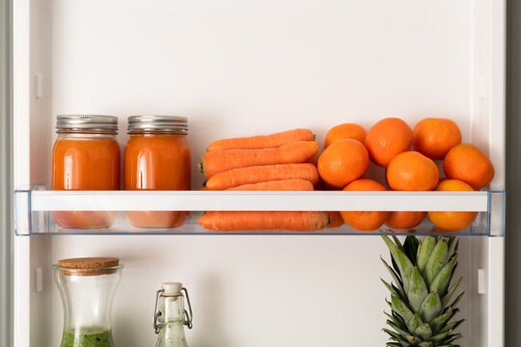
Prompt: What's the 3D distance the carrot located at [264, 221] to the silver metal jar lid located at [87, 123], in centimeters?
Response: ~24.8 cm

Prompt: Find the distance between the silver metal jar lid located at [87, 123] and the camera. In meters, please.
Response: ~1.157 m

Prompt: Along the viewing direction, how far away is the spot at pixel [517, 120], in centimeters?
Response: ~119.7 cm

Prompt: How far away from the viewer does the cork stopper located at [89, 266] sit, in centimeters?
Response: ~115.4 cm

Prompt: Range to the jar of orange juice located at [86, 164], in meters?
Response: ~1.152 m

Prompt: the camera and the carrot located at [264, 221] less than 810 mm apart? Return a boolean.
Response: false

